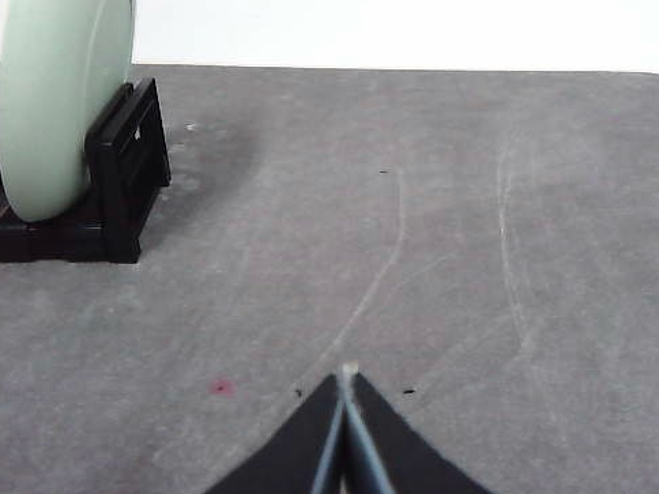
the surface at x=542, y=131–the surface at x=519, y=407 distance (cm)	36.2
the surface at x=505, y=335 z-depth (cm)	32.4
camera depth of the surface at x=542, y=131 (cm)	57.3
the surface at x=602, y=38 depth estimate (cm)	70.9
